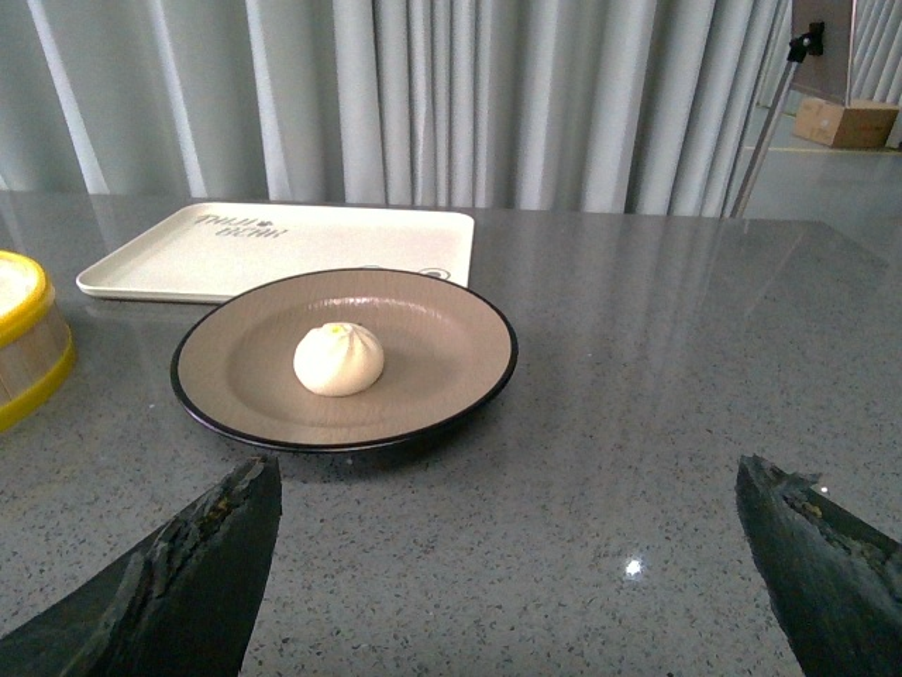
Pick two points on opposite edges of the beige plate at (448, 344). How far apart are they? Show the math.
Physical span ≈ 20.9 cm
Edge pixels: (174, 360), (515, 360)
Span in pixels = 515 - 174 = 341 px
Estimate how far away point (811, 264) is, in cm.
63.2
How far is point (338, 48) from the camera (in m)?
0.682
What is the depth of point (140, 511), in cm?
30.2
